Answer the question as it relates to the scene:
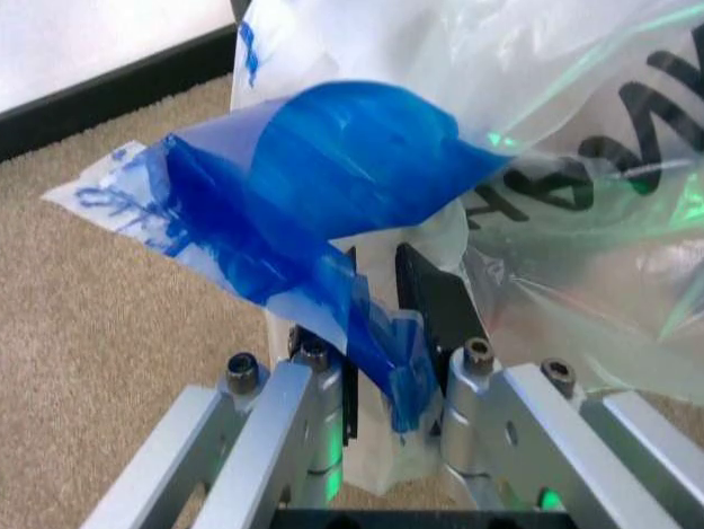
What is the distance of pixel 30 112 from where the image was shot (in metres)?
0.466

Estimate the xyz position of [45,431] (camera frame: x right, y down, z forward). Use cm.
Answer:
(-29.5, 12.0, 34.5)

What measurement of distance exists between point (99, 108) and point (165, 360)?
0.983 ft

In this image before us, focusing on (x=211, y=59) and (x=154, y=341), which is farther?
(x=211, y=59)

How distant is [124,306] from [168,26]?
0.875 ft

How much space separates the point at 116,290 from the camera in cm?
40.6

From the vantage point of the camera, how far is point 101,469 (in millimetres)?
326

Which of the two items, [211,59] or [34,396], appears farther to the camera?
[211,59]

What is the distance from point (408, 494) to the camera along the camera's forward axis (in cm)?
30.2

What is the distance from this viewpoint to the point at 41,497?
32.1cm

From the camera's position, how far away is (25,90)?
45.1 centimetres

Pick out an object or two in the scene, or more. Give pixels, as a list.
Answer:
- blue handle (317, 210)

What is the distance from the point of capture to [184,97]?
0.507 meters

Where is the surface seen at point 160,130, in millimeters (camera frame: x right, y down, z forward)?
(-261, -137, 493)

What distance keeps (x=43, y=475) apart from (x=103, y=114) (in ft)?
1.139

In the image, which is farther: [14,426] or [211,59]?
[211,59]

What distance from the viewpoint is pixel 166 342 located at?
0.379 metres

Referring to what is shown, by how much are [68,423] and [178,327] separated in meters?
0.118
